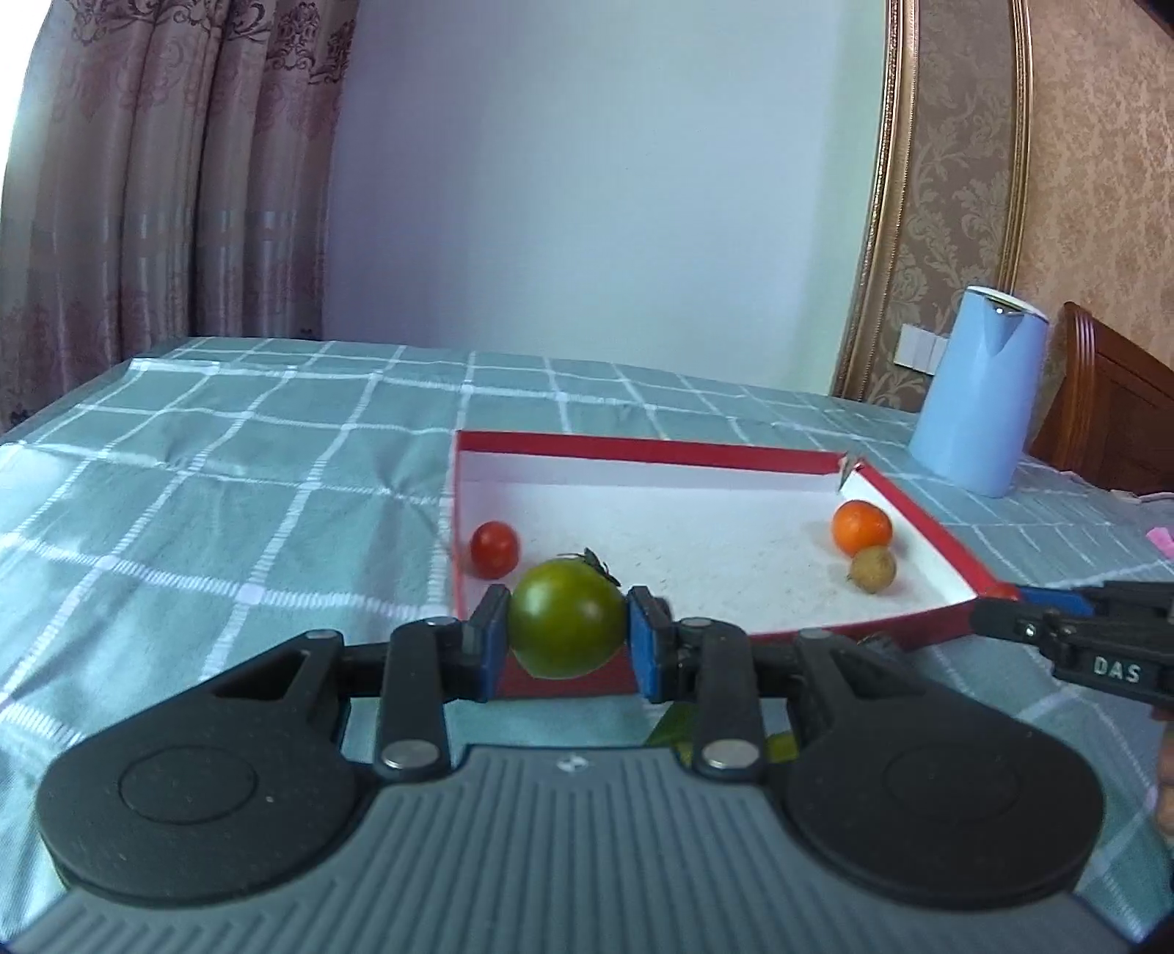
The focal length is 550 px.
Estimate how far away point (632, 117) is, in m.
0.994
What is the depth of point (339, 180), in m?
1.103
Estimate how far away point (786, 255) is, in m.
1.060
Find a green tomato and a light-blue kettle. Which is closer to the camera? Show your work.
Green tomato: pixel (569, 614), depth ≈ 13.3 cm
Light-blue kettle: pixel (976, 415), depth ≈ 49.7 cm
Comparison: 13.3 < 49.7
Answer: green tomato
